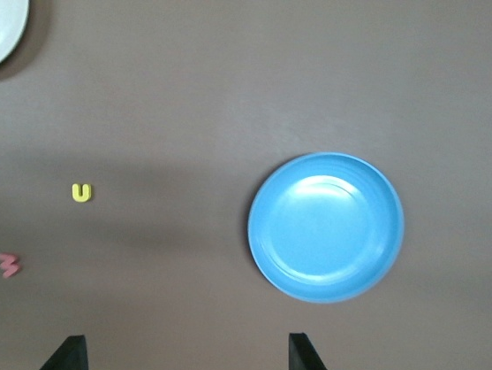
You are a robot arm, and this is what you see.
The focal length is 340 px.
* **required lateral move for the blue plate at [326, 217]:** Right.
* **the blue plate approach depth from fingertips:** 29.9 cm.
